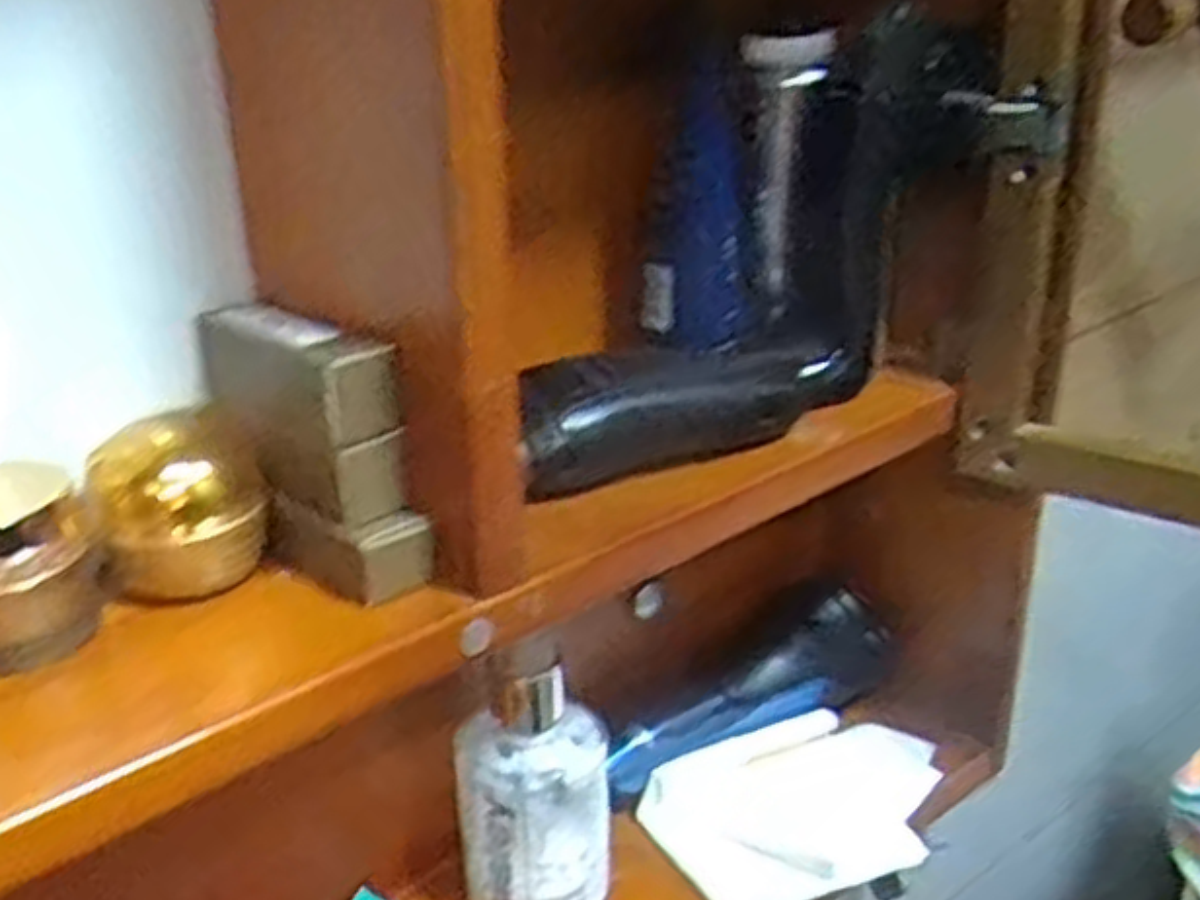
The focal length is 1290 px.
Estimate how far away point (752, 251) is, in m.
0.416
